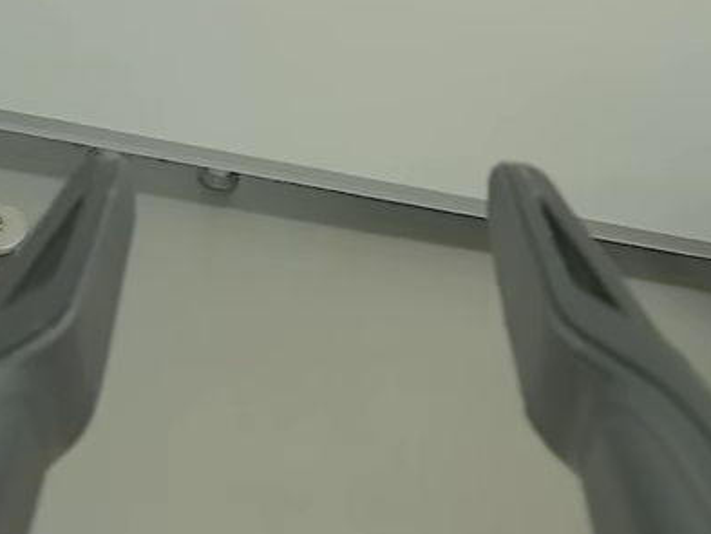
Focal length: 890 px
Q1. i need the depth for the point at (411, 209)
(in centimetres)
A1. about 90.3 cm

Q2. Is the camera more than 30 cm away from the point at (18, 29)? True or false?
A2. true

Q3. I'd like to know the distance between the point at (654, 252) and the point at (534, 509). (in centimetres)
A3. about 35.8 cm

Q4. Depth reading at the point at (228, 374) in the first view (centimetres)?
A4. about 69.5 cm

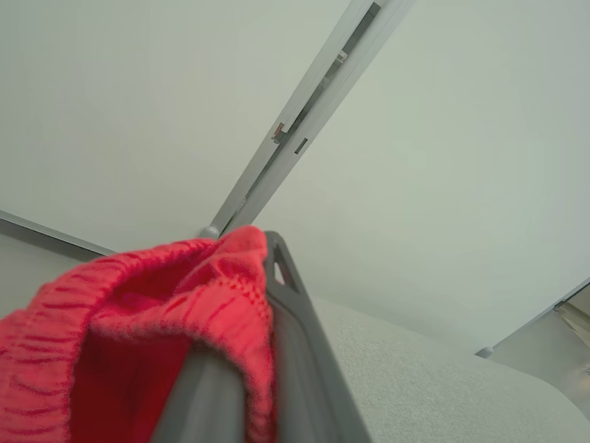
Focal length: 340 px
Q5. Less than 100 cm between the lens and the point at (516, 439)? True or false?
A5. true

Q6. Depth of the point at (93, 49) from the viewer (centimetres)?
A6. about 49.5 cm

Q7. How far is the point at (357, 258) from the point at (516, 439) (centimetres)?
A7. about 42.4 cm

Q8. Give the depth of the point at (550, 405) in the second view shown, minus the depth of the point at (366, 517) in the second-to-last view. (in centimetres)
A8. 11.8 cm

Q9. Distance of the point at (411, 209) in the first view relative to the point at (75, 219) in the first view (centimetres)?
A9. about 81.8 cm

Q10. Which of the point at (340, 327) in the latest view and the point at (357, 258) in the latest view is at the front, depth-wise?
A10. the point at (340, 327) in the latest view

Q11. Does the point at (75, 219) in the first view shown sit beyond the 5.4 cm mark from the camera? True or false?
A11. true

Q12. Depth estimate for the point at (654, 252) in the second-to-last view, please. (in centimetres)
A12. about 94.3 cm

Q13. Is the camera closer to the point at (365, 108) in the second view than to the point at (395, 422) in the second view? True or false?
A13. false

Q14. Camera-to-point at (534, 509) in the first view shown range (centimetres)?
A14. about 70.2 cm

